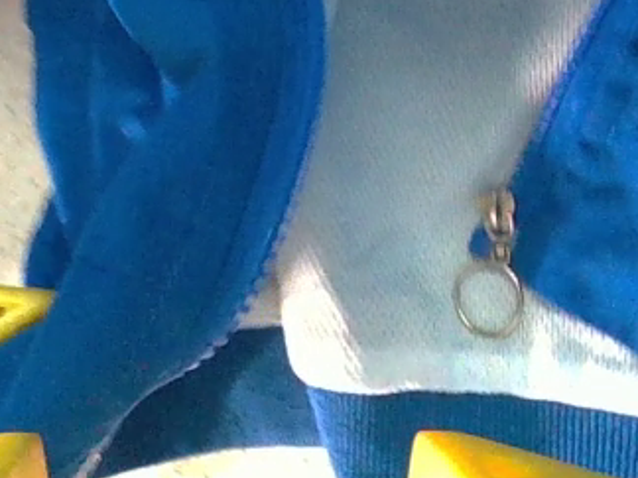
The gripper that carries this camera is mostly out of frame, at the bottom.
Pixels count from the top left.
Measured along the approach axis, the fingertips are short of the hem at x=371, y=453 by 0.093 m.
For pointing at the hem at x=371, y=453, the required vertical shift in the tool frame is down.
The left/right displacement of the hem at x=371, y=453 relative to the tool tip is 0.042 m right.
